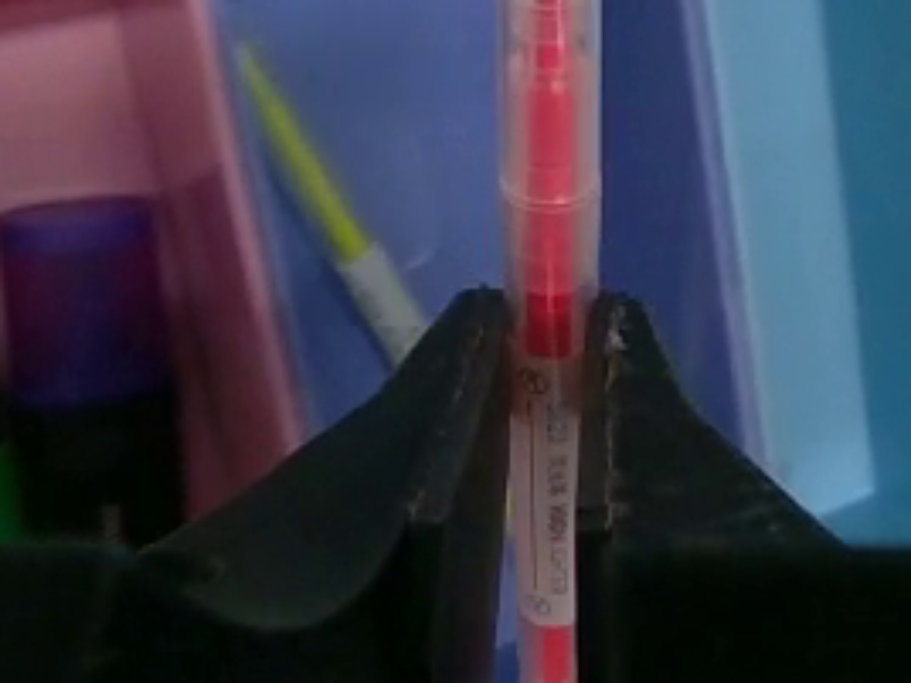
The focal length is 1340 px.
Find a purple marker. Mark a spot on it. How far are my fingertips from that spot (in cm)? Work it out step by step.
Where the fingertips would meet: at (551, 326), depth: about 14.9 cm
Purple marker: at (83, 334), depth: about 22.3 cm
Ahead = object depth - fingertip depth = 22.3 - 14.9 = 7.4 cm
Right of the fingertips: about -8.1 cm
Down from the fingertips: about 1.0 cm
Straight-line distance = sqrt(ahead^2 + right^2 + down^2) = sqrt(7.4^2 + (-8.1)^2 + 1.0^2) = 11.0 cm
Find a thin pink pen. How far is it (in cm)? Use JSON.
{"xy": [545, 147], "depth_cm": 12.8}
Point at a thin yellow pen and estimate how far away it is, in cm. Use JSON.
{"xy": [331, 215], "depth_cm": 25.3}
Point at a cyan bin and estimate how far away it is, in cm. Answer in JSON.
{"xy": [882, 198], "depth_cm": 30.0}
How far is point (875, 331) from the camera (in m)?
0.315
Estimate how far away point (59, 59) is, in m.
0.231
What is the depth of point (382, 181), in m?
0.262
